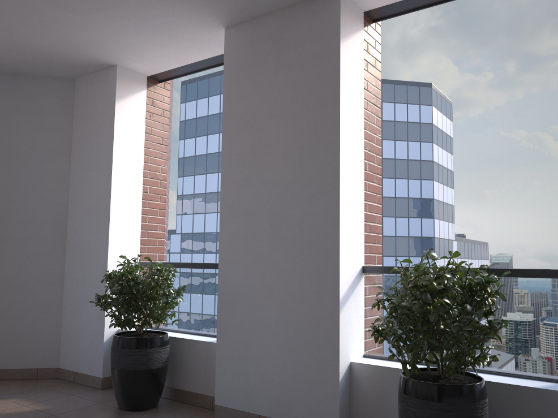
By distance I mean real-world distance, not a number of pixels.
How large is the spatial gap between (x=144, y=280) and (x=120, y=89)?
74.5 inches

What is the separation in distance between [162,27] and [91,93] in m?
1.32

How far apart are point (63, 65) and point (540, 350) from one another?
4440 mm

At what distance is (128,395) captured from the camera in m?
3.68

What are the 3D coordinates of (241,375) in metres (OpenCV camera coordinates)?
(-0.26, 1.15, 3.46)

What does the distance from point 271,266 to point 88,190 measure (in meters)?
2.24

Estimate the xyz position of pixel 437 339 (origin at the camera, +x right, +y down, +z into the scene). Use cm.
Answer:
(78, 65, 249)

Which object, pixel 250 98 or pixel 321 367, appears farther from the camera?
pixel 250 98

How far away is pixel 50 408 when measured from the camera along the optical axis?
375 centimetres

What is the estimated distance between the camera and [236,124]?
3.71 m

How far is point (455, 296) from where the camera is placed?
2.47 meters

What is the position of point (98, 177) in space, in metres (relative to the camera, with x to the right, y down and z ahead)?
(-1.67, -0.29, 4.61)

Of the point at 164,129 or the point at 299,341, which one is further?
the point at 164,129

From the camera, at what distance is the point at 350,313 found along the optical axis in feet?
10.5

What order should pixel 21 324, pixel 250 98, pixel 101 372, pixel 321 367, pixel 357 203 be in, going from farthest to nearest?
1. pixel 21 324
2. pixel 101 372
3. pixel 250 98
4. pixel 357 203
5. pixel 321 367

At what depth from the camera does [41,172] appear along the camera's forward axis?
4.83 m

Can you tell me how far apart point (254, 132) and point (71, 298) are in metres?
2.50

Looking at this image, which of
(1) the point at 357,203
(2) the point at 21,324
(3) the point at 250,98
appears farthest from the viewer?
(2) the point at 21,324

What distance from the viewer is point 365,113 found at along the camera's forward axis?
3.54 meters

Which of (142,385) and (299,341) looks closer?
(299,341)

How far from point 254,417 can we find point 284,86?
2.26 metres

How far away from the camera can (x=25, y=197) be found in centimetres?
478

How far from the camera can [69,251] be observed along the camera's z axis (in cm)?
477
